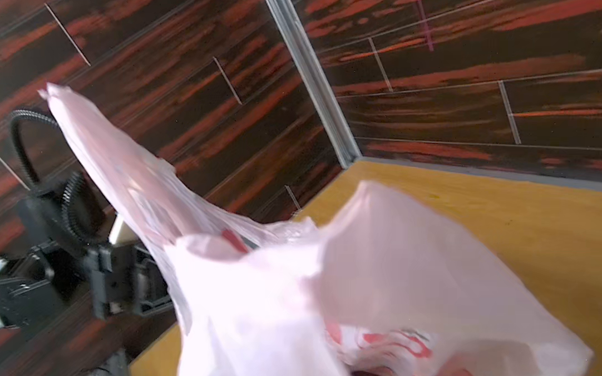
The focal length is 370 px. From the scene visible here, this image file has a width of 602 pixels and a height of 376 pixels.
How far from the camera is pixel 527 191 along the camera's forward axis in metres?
0.601

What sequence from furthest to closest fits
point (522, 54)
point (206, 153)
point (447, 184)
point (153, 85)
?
point (206, 153) > point (153, 85) > point (447, 184) > point (522, 54)

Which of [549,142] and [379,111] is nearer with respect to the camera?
[549,142]

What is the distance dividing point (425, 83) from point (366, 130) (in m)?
0.254

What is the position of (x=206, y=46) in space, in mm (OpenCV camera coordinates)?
(-211, -288, 832)

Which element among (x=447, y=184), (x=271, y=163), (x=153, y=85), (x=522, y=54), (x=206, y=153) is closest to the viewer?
(x=522, y=54)

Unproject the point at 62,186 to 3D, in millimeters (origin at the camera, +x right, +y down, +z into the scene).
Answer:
(-242, -1, 363)

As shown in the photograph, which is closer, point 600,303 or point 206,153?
point 600,303

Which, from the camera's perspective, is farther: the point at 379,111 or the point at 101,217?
the point at 379,111

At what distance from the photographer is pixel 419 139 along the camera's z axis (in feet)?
2.652

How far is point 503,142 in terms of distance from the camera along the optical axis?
2.138 ft

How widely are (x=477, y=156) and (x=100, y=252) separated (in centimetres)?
64.2

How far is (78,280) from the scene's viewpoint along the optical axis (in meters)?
0.398

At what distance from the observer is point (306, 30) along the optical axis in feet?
2.941

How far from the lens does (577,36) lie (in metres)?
0.478

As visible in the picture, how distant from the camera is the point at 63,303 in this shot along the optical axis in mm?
380

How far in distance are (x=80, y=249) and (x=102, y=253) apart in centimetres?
4.6

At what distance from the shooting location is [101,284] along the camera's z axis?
0.333 meters

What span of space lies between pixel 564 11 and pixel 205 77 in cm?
63.7

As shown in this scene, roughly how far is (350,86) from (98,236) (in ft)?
2.177

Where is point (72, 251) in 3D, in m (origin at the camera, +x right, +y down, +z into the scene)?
(-0.237, 0.062, 0.367)

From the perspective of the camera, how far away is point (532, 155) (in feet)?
2.053

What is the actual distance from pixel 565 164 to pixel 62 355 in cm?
99.6
